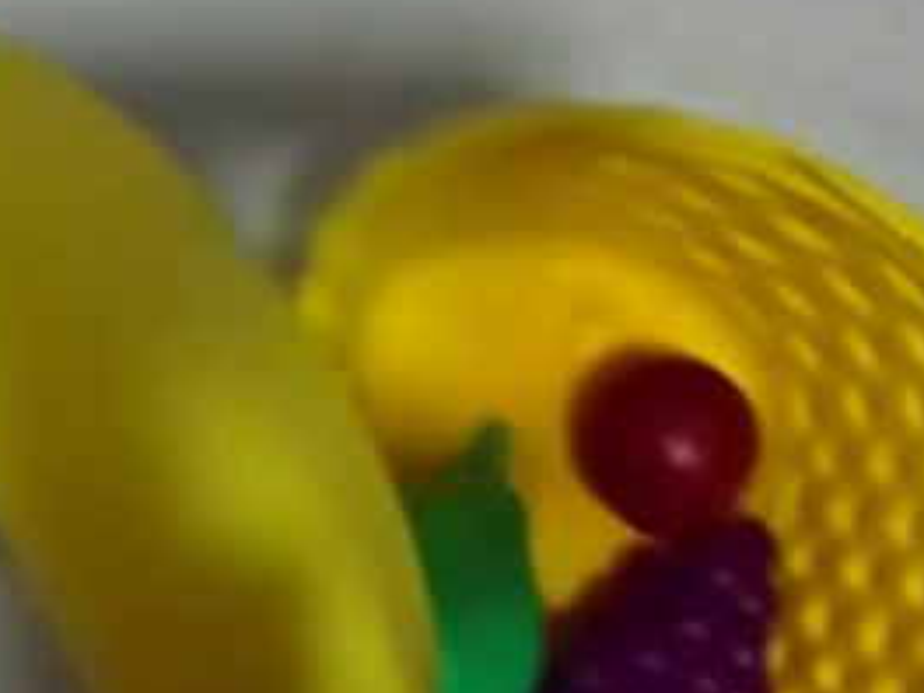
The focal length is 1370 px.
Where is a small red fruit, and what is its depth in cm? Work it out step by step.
Location: (666, 435)
Edge pixels: (603, 502), (727, 378)
Size in the image = sqrt((727 - 603)^2 + (502 - 378)^2) = 175 px
Actual size: about 4.5 cm
Depth = focal length * actual size / size in the image = 1370 * 4.5 / 175 = 35.2 cm
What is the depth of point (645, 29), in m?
0.357
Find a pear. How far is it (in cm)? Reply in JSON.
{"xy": [481, 600], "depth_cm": 30.5}
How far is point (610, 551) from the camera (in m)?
0.360
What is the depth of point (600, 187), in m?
0.312
